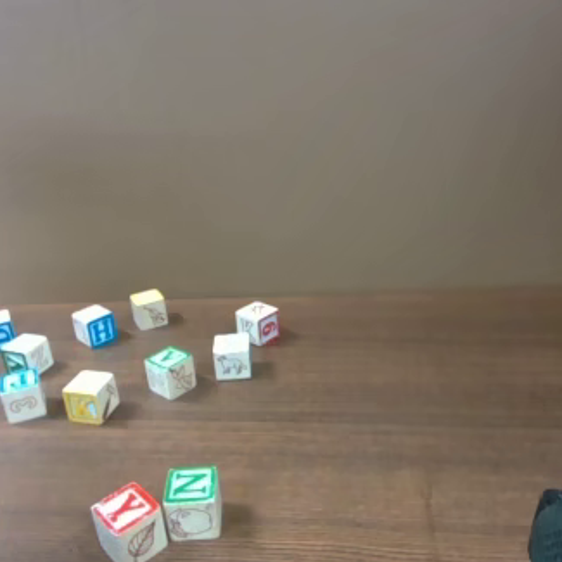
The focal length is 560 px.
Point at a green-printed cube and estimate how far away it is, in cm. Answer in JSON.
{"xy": [191, 500], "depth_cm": 32.1}
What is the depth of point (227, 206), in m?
0.614
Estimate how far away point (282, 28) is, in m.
0.533
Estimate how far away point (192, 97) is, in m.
0.567
